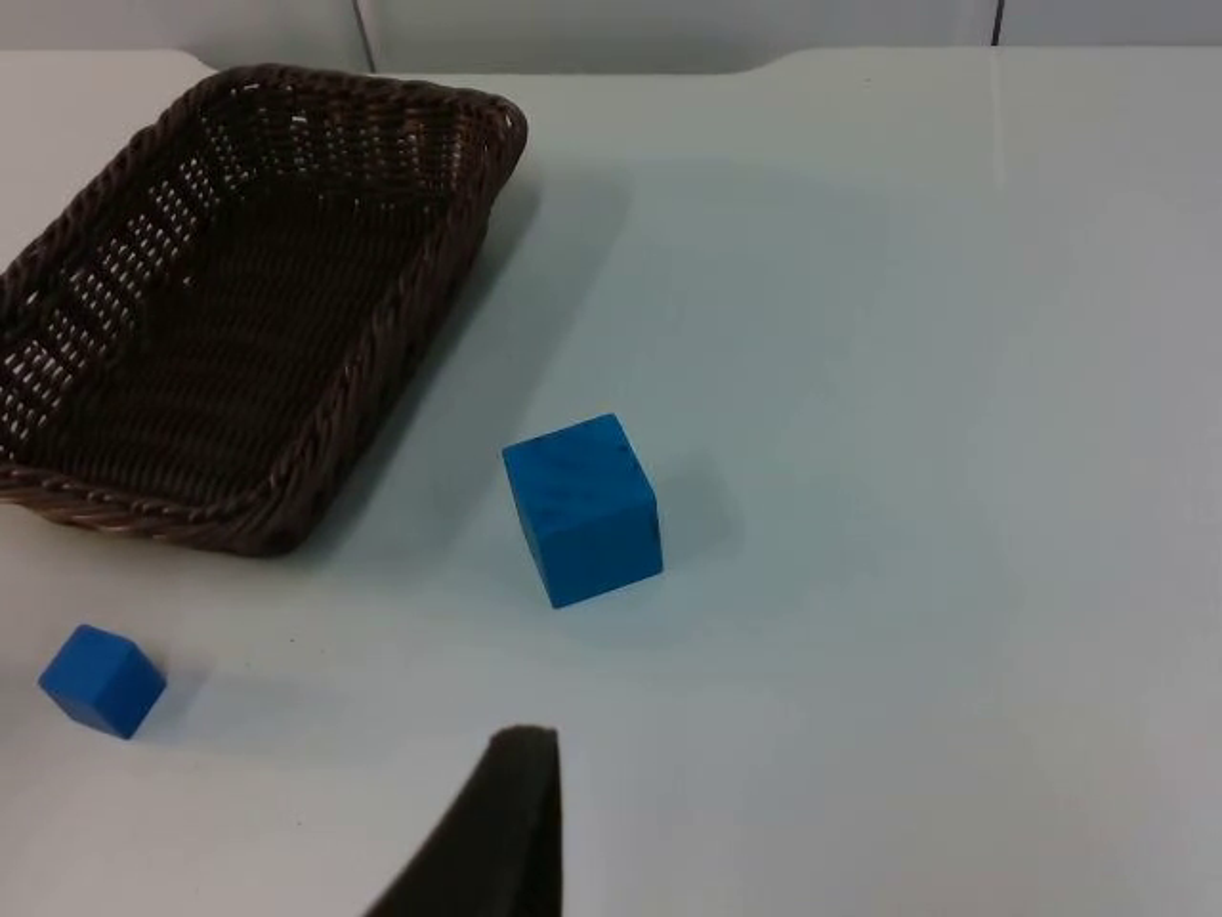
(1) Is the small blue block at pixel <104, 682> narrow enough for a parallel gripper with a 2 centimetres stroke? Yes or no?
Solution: No.
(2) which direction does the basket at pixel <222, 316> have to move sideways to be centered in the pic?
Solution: Right.
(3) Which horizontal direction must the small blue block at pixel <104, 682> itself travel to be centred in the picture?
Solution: Right.
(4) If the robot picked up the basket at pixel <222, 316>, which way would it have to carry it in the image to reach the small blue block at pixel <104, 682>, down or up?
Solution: Down.
